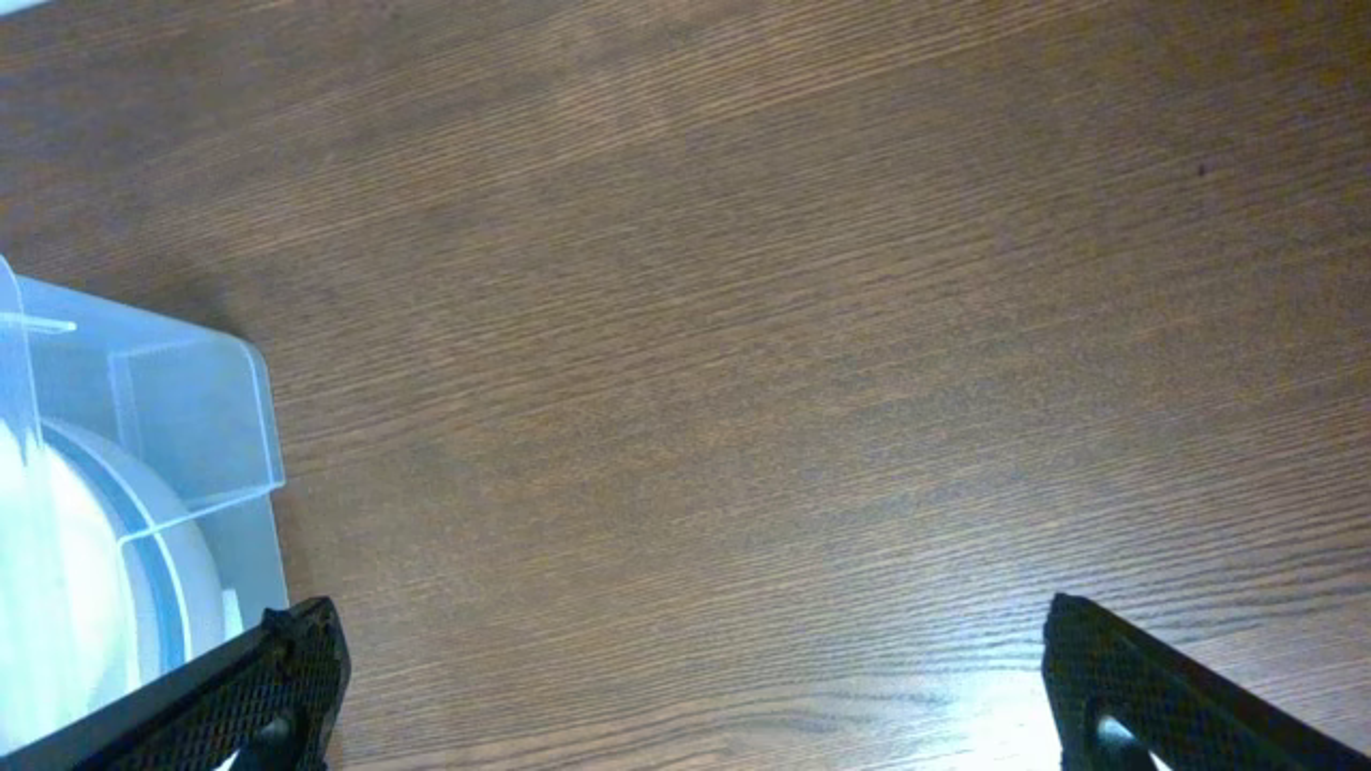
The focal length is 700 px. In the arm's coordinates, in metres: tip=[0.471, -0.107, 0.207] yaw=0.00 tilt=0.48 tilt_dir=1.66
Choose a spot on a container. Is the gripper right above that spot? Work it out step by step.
Container: pixel (108, 478)
Spot straight below the gripper: (704, 485)
Offset right in the picture ~ -0.234 m
Offset up in the picture ~ 0.005 m
Picture right, in the arm's axes = (cos(yaw), sin(yaw)) = (cos(0.00), sin(0.00)) = (1.000, 0.000)
Picture up, in the arm's axes = (-sin(yaw), cos(yaw)) = (0.000, 1.000)
Move = offset right * picture right + offset up * picture up = -0.234 * (1.000, 0.000) + 0.005 * (0.000, 1.000) = (-0.234, 0.005) m
New position = tip + move = (0.471, -0.107) + (-0.234, 0.005) = (0.237, -0.102) m
Distance to move = sqrt((-0.234)**2 + 0.005**2) = 0.234 m
Lined up (within 0.02 m)? 0.234 >= 0.02, so no
